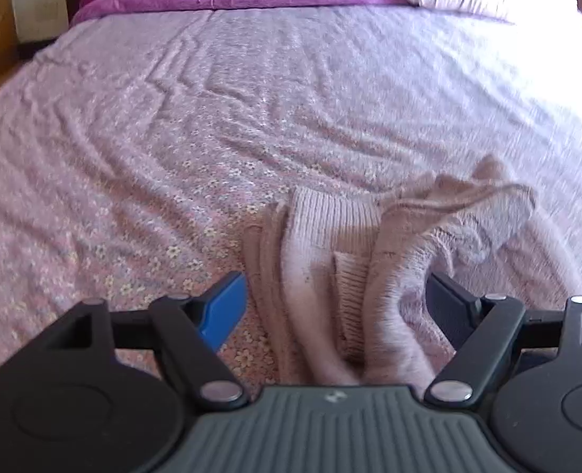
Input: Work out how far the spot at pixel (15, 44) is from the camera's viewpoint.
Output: The estimated depth of the spot at pixel (15, 44) from the camera is 182.0 cm.
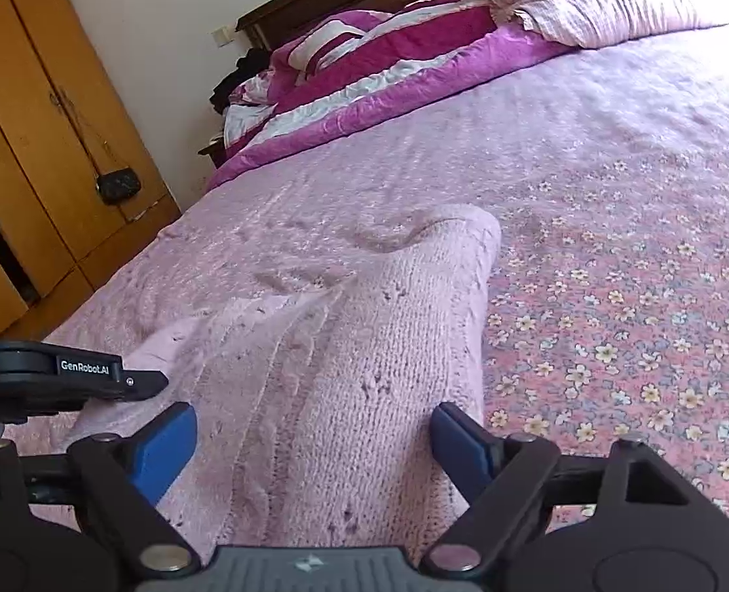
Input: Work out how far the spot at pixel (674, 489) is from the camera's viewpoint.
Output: The estimated depth of the spot at pixel (674, 489) from the camera is 6.9 cm.
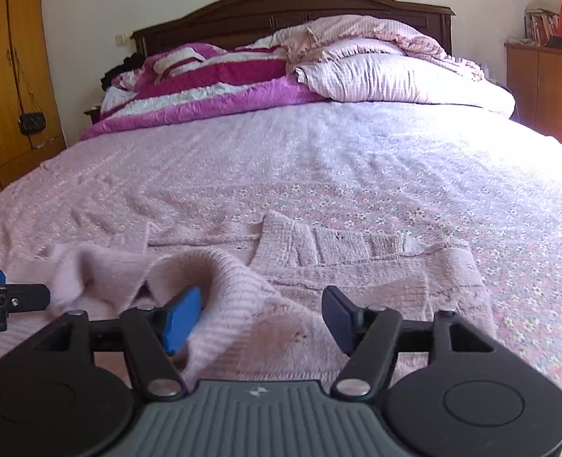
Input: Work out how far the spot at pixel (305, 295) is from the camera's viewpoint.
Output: The estimated depth of the spot at pixel (305, 295) from the camera is 22.4 cm.
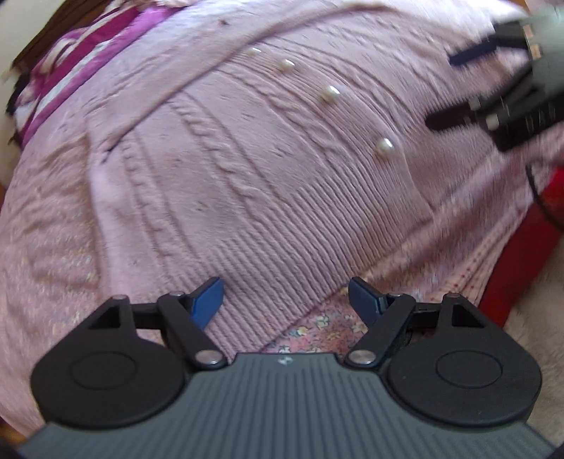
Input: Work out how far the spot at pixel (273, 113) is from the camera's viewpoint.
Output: The estimated depth of the spot at pixel (273, 113) from the camera is 20.4 cm.
